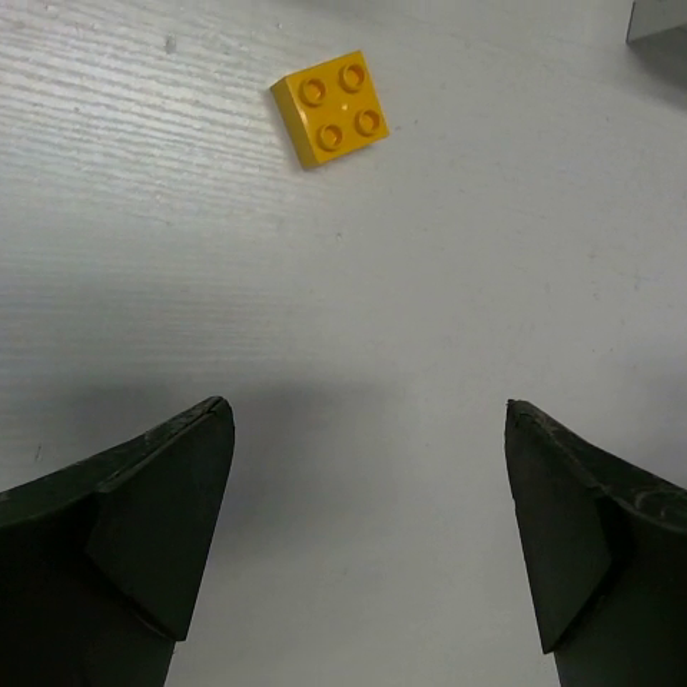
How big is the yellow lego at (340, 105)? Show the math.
True span ≈ 3.5 cm
Edge pixels: (287, 127), (375, 91)
Span in pixels = √((375 − 287)² + (127 − 91)²) = 95 px
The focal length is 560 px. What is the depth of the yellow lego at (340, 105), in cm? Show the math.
Depth = focal length × true span ÷ span in pixels = 560 × 3.5 ÷ 95 = 20.6 cm
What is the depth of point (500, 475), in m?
0.30
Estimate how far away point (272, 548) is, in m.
0.25
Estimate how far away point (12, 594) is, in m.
0.06
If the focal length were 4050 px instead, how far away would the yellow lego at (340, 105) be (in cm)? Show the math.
Depth = focal length × true span ÷ span in pixels = 4050 × 3.5 ÷ 95 = 149.2 cm
